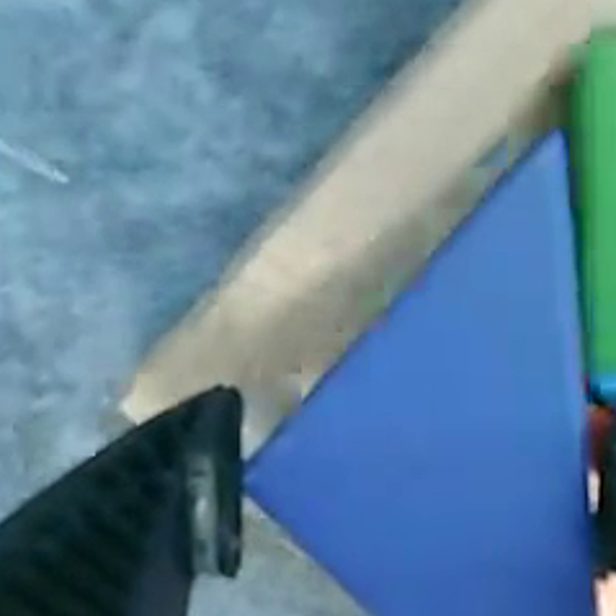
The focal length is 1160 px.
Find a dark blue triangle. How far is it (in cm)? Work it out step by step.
Position in the image: (423, 472)
Endpoints: (248, 488), (585, 468)
Span in the image = √((585 − 248)² + (488 − 468)²) = 338 px
Physical span ≈ 3.2 cm
Distance = focal length × physical span ÷ span in the image = 1160 × 3.2 ÷ 338 = 11.0 cm
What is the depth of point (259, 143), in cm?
12.4
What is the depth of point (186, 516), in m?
0.109
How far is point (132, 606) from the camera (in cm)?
9.4
